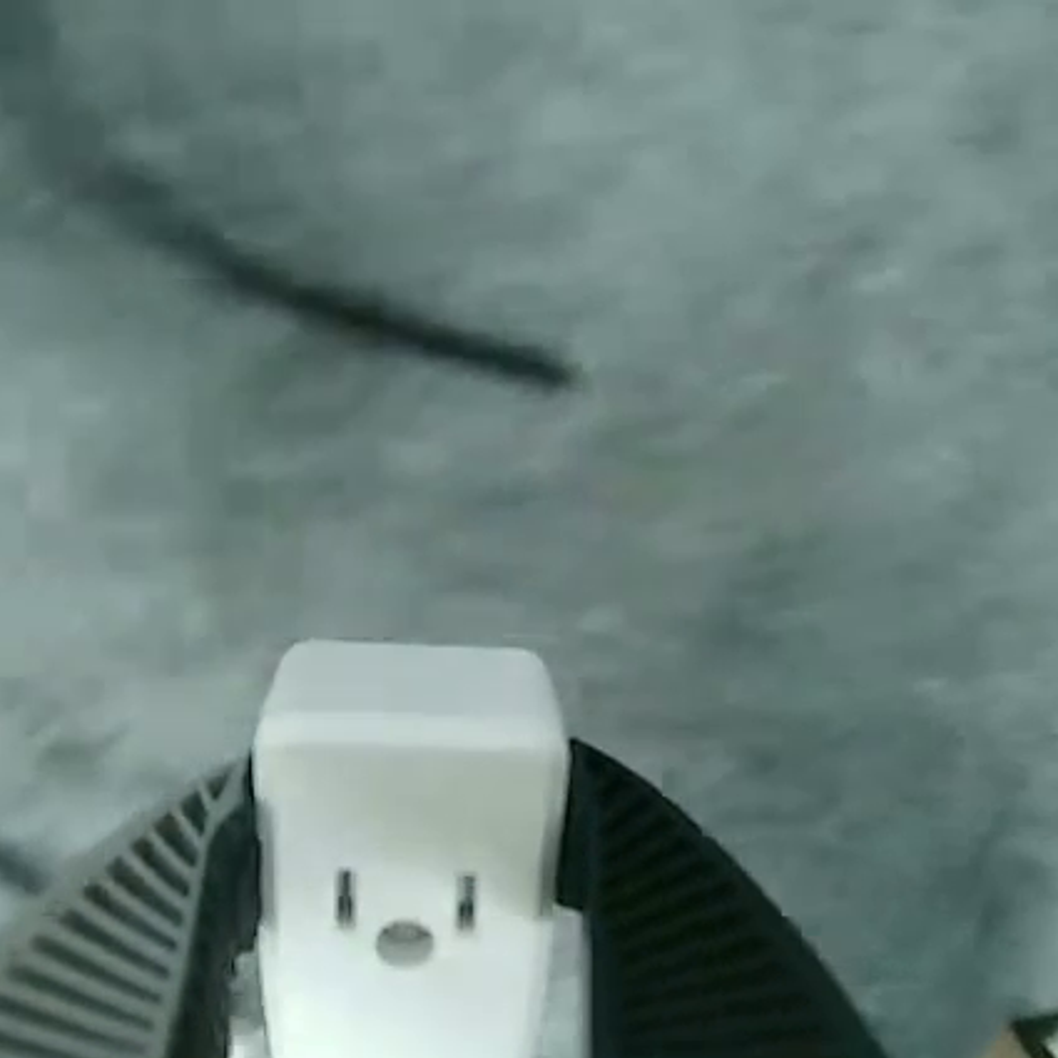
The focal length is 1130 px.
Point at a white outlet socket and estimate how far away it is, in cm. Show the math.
Position in the image: (404, 872)
Opposite edges: (261, 891), (555, 902)
Size in pixels = sqrt((555 - 261)^2 + (902 - 891)^2) = 294 px
Real size ≈ 3.0 cm
Depth = focal length * real size / size in pixels = 1130 * 3.0 / 294 = 11.5 cm
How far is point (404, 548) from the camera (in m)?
0.177
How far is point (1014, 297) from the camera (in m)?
0.161
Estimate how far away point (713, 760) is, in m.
0.201
